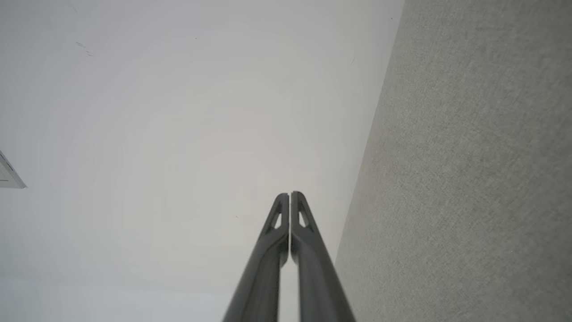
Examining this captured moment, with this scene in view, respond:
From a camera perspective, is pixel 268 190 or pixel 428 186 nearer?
pixel 428 186

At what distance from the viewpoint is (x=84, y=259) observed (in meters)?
0.694

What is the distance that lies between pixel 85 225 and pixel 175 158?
377 mm

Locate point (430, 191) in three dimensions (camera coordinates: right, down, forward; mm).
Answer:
(137, 29, 206)

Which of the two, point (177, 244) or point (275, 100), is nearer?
point (275, 100)

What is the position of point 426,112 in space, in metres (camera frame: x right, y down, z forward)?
(0.142, -0.049, 0.219)

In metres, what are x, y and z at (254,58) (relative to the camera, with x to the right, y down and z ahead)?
(-0.072, -0.231, 0.496)

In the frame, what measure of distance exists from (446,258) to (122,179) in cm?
71.9

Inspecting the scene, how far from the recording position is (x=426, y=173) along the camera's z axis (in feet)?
0.699

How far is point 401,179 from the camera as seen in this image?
26.0 cm

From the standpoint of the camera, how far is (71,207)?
0.612 m

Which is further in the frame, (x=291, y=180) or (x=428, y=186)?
(x=291, y=180)

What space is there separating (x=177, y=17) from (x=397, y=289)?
60.8cm

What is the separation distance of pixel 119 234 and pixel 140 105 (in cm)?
43.0

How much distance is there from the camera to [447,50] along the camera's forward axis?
0.640 feet

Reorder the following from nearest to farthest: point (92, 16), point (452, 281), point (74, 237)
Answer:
point (452, 281), point (92, 16), point (74, 237)

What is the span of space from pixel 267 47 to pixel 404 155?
38.2 cm

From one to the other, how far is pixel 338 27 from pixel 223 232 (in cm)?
64.2

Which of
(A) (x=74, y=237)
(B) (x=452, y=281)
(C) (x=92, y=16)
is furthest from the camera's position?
(A) (x=74, y=237)

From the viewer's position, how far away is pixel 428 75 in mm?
222

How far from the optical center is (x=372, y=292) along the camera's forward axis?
0.330 m

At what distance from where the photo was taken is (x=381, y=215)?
1.005 ft

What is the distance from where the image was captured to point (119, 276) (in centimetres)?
73.7
